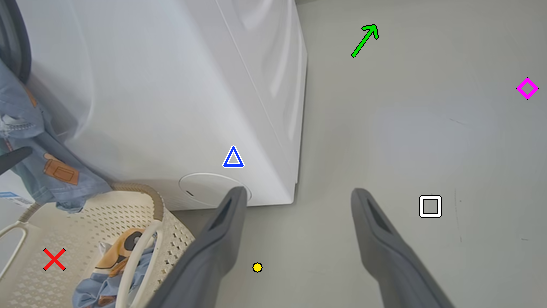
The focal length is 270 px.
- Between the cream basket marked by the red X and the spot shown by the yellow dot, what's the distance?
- ~351 millimeters
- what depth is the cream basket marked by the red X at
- ~457 millimeters
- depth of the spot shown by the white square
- ~360 millimeters
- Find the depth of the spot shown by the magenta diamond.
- ~409 millimeters
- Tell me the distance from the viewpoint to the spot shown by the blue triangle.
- ~324 millimeters
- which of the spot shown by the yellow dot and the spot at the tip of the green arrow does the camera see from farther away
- The spot at the tip of the green arrow
